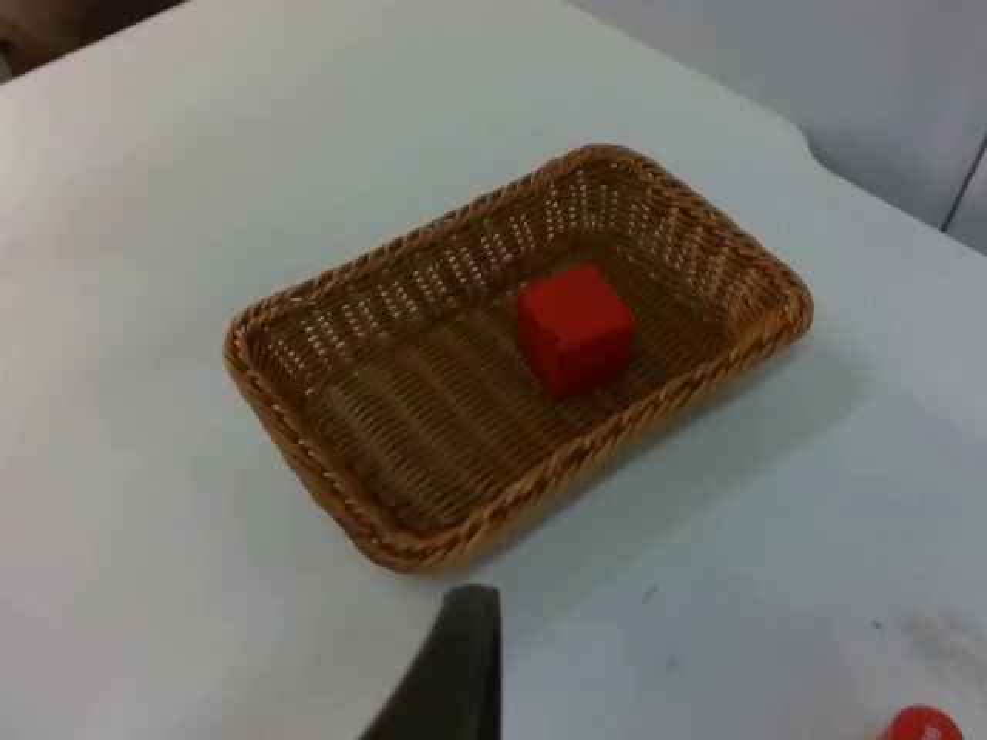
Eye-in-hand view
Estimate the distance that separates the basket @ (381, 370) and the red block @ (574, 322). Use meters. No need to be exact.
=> roughly 0.12m
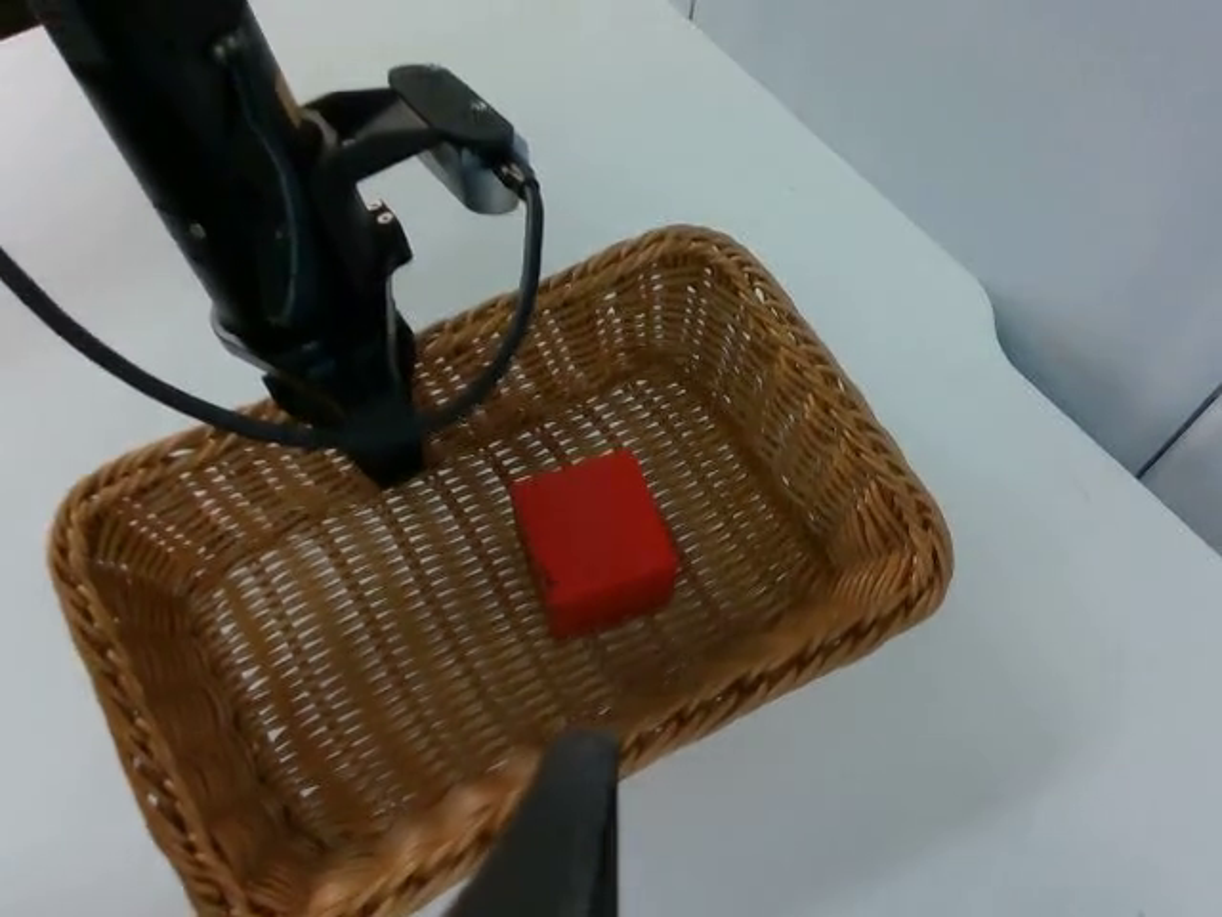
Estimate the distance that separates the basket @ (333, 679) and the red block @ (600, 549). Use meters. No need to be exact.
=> roughly 0.13m
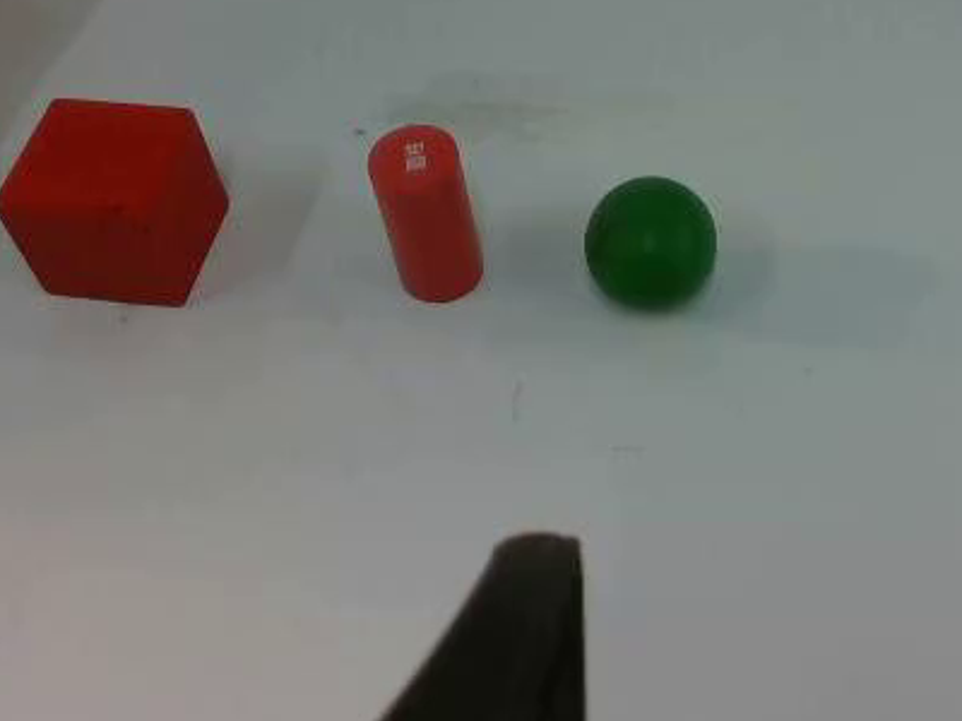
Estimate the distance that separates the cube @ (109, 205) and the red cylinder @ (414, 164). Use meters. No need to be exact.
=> roughly 0.10m
